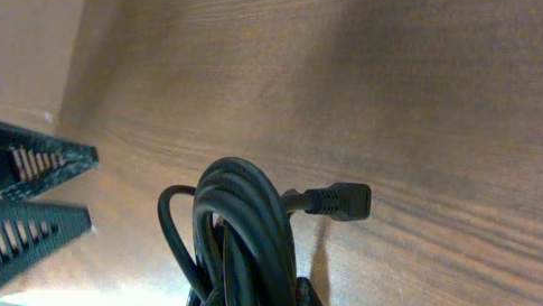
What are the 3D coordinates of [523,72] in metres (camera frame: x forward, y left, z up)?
(0.189, -0.131, 0.042)

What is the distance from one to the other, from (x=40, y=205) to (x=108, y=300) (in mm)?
370

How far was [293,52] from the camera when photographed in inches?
12.41

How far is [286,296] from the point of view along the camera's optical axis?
79 millimetres

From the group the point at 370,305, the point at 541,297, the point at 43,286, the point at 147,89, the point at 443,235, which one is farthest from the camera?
the point at 43,286

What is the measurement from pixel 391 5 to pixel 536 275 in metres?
0.187

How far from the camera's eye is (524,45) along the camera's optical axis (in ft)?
0.625

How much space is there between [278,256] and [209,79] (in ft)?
1.118

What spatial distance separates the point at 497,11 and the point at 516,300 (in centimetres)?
15.4

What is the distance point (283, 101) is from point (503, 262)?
19.7 centimetres

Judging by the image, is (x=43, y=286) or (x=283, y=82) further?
(x=43, y=286)

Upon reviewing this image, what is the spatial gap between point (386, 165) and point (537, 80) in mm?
91

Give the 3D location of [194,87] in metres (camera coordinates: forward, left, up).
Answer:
(0.422, 0.089, 0.074)

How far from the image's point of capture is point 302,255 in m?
0.269

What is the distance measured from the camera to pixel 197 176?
38.7 centimetres

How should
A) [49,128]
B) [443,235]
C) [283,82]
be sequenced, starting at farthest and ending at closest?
[49,128] > [283,82] > [443,235]

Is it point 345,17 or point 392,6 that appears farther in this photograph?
point 345,17

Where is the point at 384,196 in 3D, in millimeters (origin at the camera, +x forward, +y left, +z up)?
(231, -72, -28)

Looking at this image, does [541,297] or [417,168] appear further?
[417,168]

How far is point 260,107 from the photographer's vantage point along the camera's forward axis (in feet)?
1.092

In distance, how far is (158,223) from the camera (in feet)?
1.406

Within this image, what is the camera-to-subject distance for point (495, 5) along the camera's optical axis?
0.205m

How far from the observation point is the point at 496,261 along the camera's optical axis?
0.594ft
